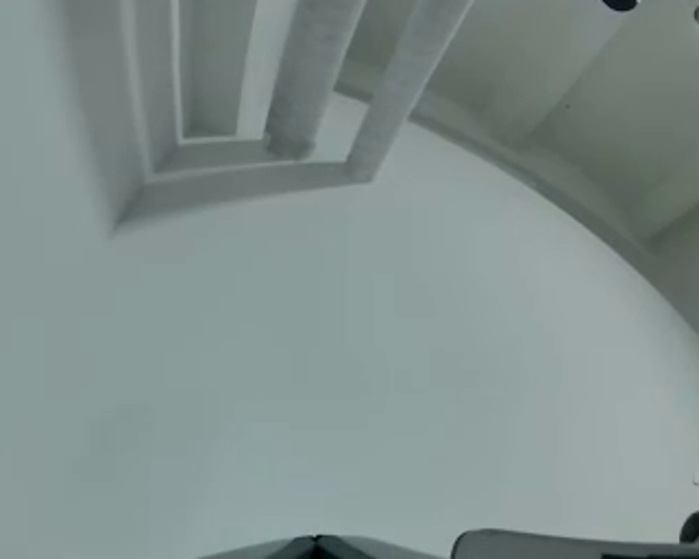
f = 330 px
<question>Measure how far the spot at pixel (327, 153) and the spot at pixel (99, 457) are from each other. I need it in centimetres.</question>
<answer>93.6 cm.</answer>
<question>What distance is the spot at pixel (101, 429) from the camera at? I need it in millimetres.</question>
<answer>372 mm.</answer>
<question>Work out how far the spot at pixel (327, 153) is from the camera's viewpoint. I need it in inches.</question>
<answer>39.0 in.</answer>
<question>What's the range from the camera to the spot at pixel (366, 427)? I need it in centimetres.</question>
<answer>51.5 cm.</answer>
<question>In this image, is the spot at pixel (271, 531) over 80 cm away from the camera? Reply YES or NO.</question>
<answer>NO.</answer>
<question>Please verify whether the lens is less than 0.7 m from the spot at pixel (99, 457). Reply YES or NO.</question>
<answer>YES.</answer>
